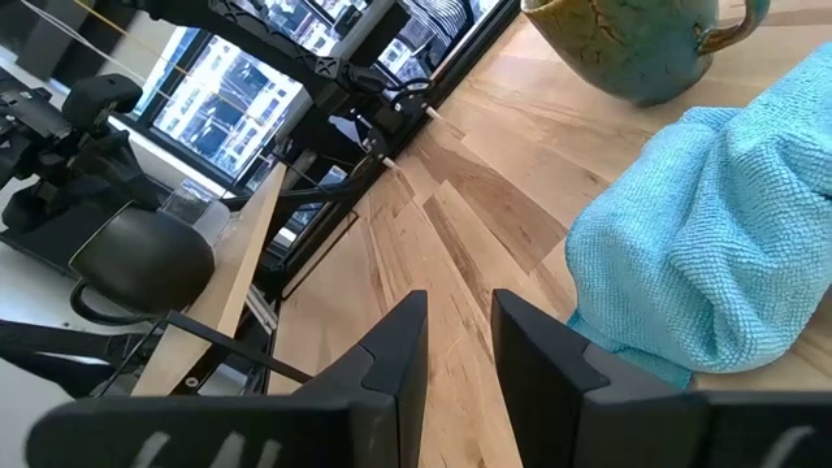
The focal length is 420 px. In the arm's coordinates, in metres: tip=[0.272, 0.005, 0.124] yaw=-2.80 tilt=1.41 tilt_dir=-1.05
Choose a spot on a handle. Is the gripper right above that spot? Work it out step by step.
Handle: pixel (720, 38)
Spot straight below the gripper: below the picture
Offset right in the picture ≈ 0.137 m
Offset up in the picture ≈ 0.189 m
Picture right, in the arm's axes = (cos(yaw), sin(yaw)) = (cos(-2.80), sin(-2.80)) = (-0.942, -0.335)
Picture up, in the arm's axes = (-sin(yaw), cos(yaw)) = (0.335, -0.942)
Move = offset right × picture right + offset up × picture up = 0.137 × (-0.942, -0.335) + 0.189 × (0.335, -0.942) = (-0.066, -0.224) m
Target = tip + move = (0.272, 0.005) + (-0.066, -0.224) = (0.206, -0.219) m
Distance to move = √((-0.066)² + (-0.224)²) = 0.234 m
Lined up (within 0.02 m)? 0.234 ≥ 0.02, so no
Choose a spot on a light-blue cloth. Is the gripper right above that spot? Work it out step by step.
Light-blue cloth: pixel (700, 242)
Spot straight below the gripper: below the picture
Offset right in the picture ≈ 0.055 m
Offset up in the picture ≈ 0.053 m
Picture right, in the arm's axes = (cos(yaw), sin(yaw)) = (cos(-2.80), sin(-2.80)) = (-0.942, -0.335)
Picture up, in the arm's axes = (-sin(yaw), cos(yaw)) = (0.335, -0.942)
Move = offset right × picture right + offset up × picture up = 0.055 × (-0.942, -0.335) + 0.053 × (0.335, -0.942) = (-0.034, -0.068) m
Target = tip + move = (0.272, 0.005) + (-0.034, -0.068) = (0.238, -0.063) m
Distance to move = √((-0.034)² + (-0.068)²) = 0.076 m
Lined up (within 0.02 m)? 0.076 ≥ 0.02, so no
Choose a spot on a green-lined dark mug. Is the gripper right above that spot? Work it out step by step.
Green-lined dark mug: pixel (637, 44)
Spot straight below the gripper: below the picture
Offset right in the picture ≈ 0.103 m
Offset up in the picture ≈ 0.197 m
Picture right, in the arm's axes = (cos(yaw), sin(yaw)) = (cos(-2.80), sin(-2.80)) = (-0.942, -0.335)
Picture up, in the arm's axes = (-sin(yaw), cos(yaw)) = (0.335, -0.942)
Move = offset right × picture right + offset up × picture up = 0.103 × (-0.942, -0.335) + 0.197 × (0.335, -0.942) = (-0.031, -0.220) m
Target = tip + move = (0.272, 0.005) + (-0.031, -0.220) = (0.241, -0.215) m
Distance to move = √((-0.031)² + (-0.220)²) = 0.222 m
Lined up (within 0.02 m)? 0.222 ≥ 0.02, so no
